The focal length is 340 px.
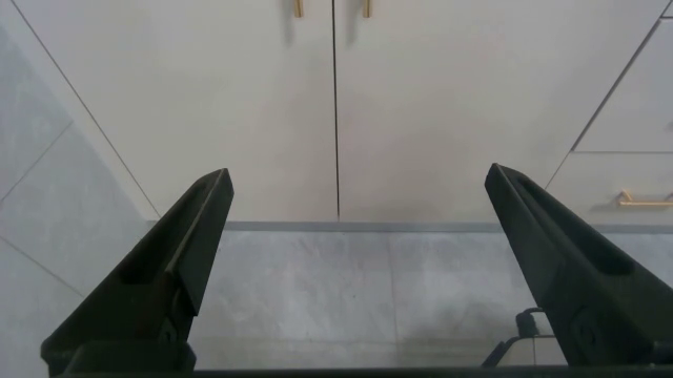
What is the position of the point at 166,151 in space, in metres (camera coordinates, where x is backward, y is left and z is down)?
(-0.572, 0.279, -0.069)

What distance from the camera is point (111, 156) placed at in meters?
0.580

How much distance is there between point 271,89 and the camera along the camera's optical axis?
0.490m

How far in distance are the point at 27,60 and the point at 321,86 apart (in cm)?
38.8

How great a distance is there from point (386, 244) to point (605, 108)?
1.556 ft

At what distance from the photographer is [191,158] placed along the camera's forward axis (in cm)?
58.5

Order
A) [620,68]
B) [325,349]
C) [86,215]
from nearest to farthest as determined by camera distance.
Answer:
[620,68]
[86,215]
[325,349]

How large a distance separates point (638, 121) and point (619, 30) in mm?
180

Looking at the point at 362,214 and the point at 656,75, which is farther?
the point at 362,214

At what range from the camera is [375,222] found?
73.1 centimetres

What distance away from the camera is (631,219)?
0.726 m

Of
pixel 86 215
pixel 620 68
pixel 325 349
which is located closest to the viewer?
pixel 620 68

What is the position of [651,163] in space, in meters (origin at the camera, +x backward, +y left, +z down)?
(-0.602, -0.560, -0.053)

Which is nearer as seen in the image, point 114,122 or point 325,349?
point 114,122

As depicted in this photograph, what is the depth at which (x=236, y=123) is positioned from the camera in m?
0.532

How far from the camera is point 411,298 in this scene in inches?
27.98

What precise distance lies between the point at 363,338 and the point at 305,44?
0.522 metres

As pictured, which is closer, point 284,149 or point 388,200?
point 284,149

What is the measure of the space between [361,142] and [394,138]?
55 millimetres

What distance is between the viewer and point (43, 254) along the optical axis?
485 millimetres

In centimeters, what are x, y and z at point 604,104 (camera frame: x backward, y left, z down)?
(-51.0, -40.3, -13.3)

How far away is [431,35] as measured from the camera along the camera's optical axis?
0.432 metres

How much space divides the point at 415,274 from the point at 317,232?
243mm
